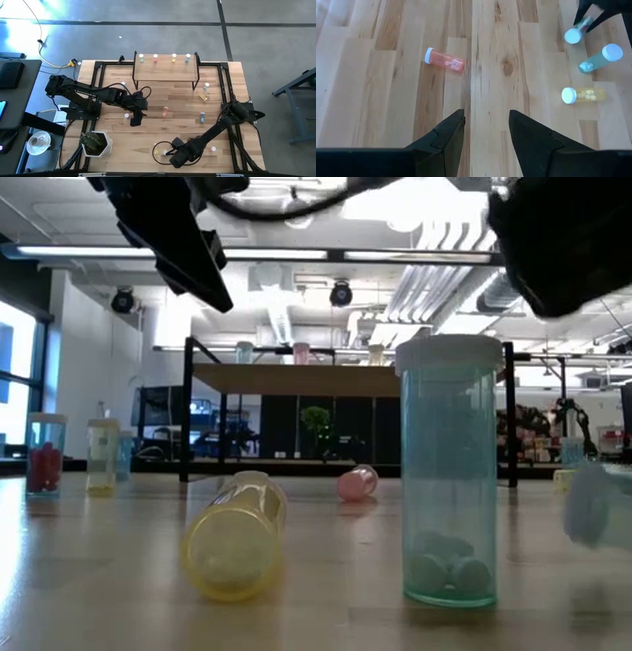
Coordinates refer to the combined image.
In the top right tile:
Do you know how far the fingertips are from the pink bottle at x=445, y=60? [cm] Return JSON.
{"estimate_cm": 18.1}

